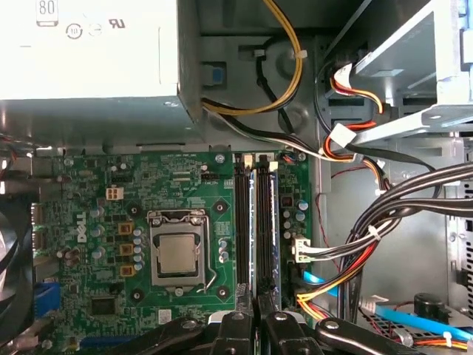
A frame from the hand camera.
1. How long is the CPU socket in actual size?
6.7 cm
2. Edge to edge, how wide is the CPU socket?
4.6 cm
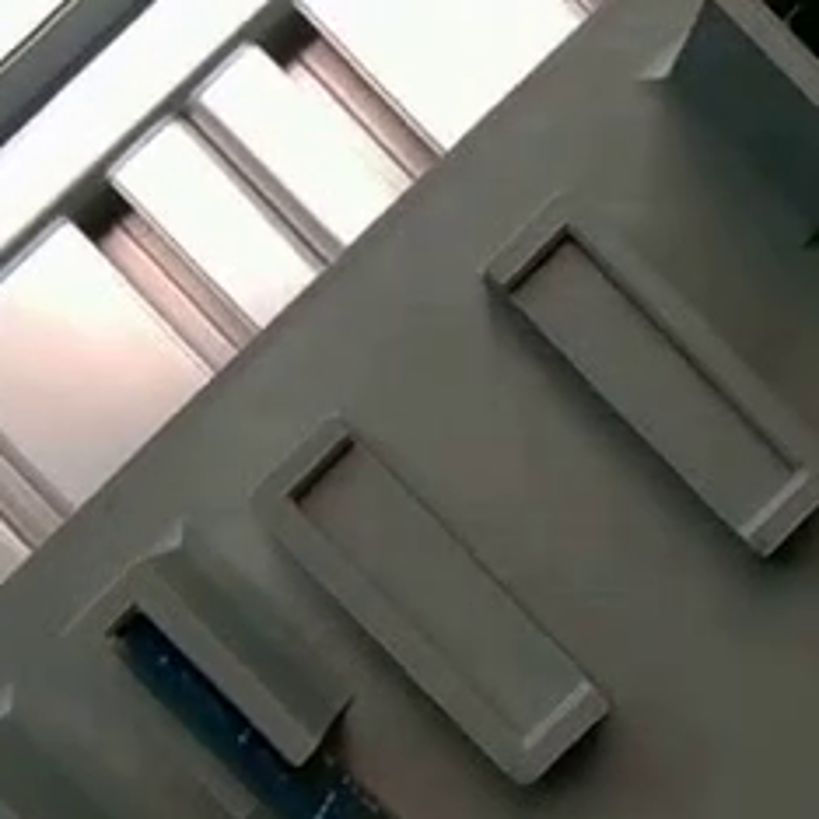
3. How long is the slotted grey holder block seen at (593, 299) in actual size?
5.7 cm
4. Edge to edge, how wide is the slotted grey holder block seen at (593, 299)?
1.8 cm
